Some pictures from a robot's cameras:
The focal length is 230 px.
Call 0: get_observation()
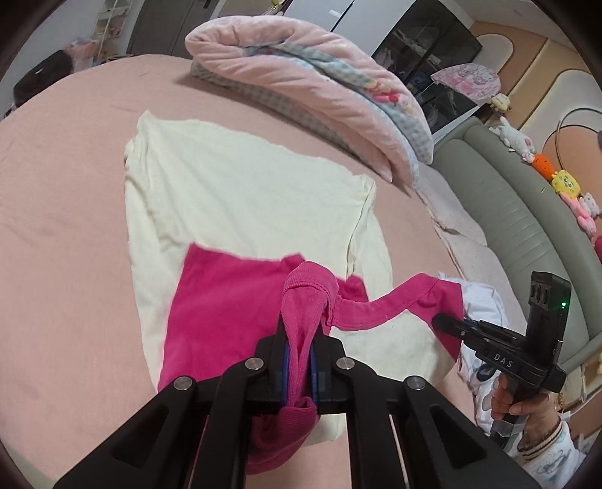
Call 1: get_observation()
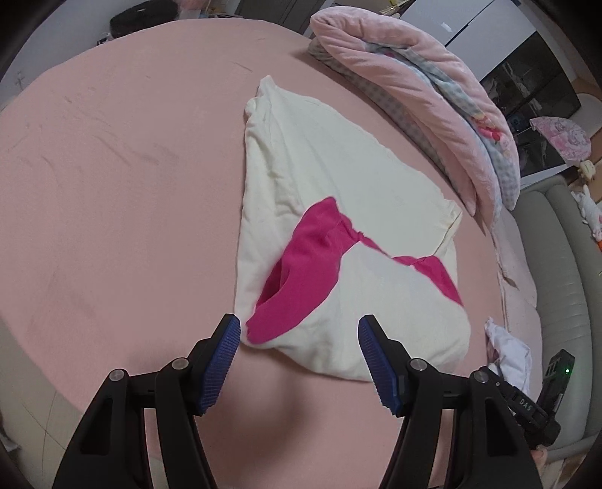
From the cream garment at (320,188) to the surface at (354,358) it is 21.6cm.
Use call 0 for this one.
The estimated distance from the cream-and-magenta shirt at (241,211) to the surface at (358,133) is 53.9cm.
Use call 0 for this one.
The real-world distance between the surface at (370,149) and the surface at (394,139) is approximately 9.2cm.
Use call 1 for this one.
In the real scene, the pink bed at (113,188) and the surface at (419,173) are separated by 60.3cm, point to point.
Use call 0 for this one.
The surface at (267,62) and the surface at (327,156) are 34.8cm apart.
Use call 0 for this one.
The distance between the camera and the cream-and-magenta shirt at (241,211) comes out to 31.0cm.
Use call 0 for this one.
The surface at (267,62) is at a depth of 49.1cm.
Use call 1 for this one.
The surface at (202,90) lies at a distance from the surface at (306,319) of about 39.2cm.
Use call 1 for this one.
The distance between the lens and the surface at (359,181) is 35.7cm.
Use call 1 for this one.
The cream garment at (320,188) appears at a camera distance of 30.1cm.
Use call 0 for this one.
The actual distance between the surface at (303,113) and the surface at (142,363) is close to 77.0cm.
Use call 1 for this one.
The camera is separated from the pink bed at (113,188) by 17.8cm.
